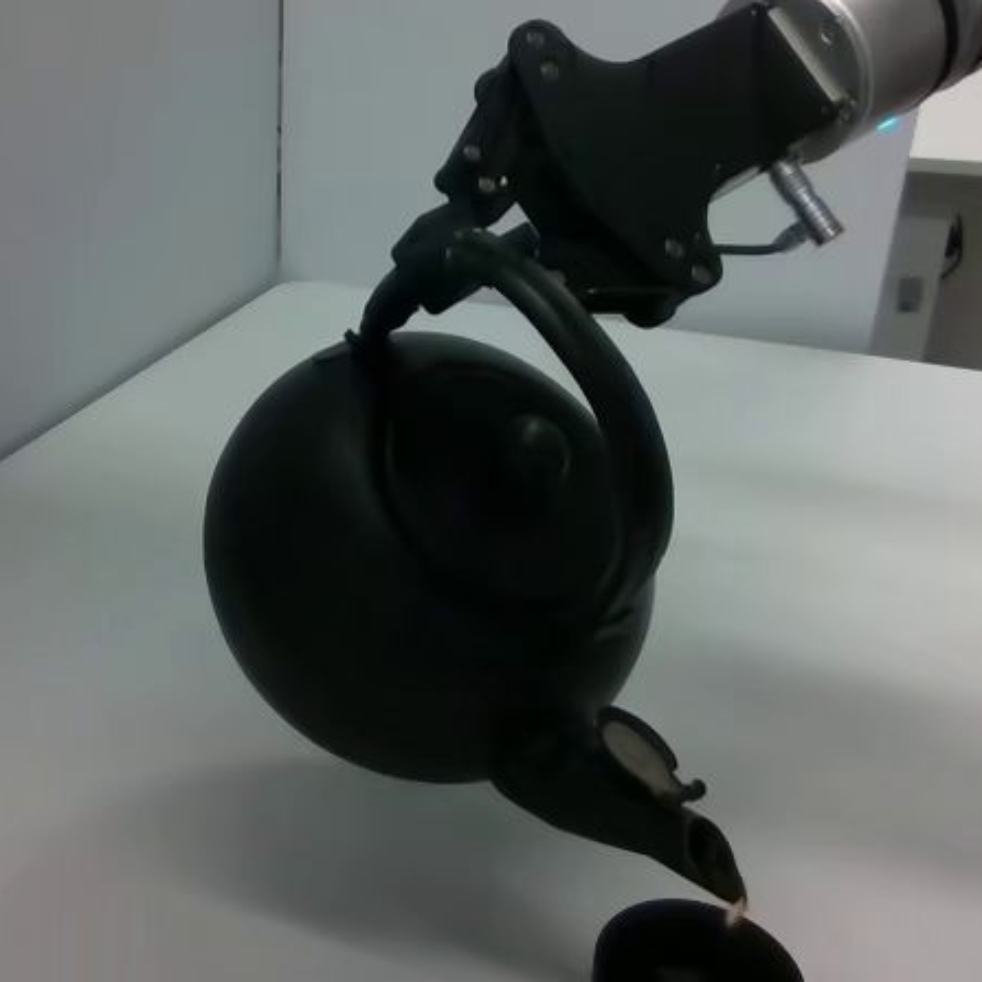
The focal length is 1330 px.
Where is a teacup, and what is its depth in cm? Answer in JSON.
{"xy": [697, 952], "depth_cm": 34.4}
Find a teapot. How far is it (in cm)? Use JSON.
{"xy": [422, 565], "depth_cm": 33.0}
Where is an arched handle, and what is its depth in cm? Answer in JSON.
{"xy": [603, 378], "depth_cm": 30.7}
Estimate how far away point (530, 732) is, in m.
0.333
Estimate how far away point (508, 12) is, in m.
0.841
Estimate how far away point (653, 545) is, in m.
0.321
